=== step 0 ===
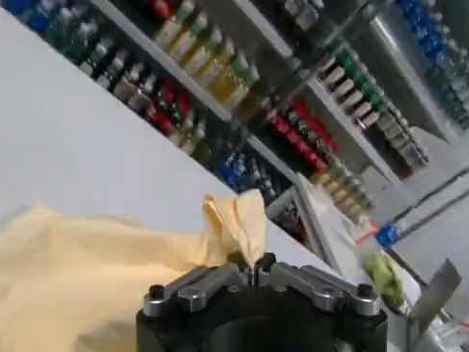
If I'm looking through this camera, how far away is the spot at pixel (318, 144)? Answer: 1504 mm
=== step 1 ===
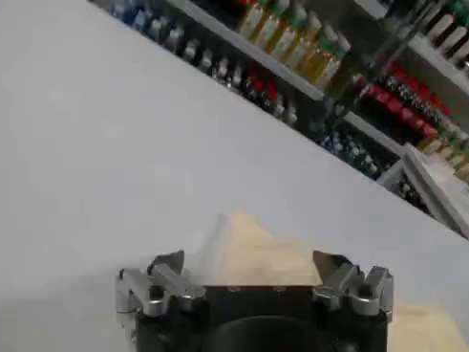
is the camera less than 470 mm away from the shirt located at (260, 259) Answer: yes
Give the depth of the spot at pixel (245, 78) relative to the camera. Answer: 1368 mm
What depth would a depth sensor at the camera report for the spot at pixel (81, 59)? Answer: 357 mm
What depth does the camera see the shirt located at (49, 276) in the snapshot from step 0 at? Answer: 249 mm
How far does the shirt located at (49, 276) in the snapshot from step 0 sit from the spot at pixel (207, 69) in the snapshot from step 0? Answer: 1133 mm
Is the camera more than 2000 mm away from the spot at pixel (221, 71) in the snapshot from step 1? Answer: no
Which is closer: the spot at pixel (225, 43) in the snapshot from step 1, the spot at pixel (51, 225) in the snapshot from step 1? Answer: the spot at pixel (51, 225) in the snapshot from step 1
